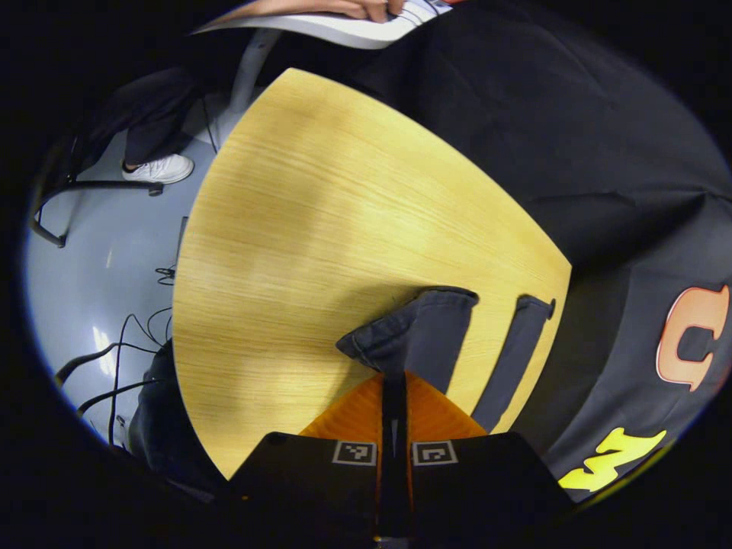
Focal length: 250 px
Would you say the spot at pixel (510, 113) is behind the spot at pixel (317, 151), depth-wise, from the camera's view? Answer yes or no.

Yes.

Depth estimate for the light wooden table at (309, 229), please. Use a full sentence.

Measured from the camera, the light wooden table at (309, 229) is 132 millimeters away.

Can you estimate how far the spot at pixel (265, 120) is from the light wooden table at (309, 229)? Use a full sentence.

A string stretched from the light wooden table at (309, 229) to the spot at pixel (265, 120) would measure 80 millimeters.

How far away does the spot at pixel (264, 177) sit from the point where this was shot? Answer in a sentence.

The camera's distance to the spot at pixel (264, 177) comes out to 113 millimeters.

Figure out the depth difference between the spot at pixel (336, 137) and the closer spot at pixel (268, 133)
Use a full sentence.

The depth of the spot at pixel (336, 137) minus the depth of the spot at pixel (268, 133) comes out to 20 millimeters.

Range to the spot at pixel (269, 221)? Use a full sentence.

Along the camera's viewing axis, the spot at pixel (269, 221) is 120 millimeters out.

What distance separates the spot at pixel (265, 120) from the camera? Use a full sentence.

Measured from the camera, the spot at pixel (265, 120) is 104 millimeters away.

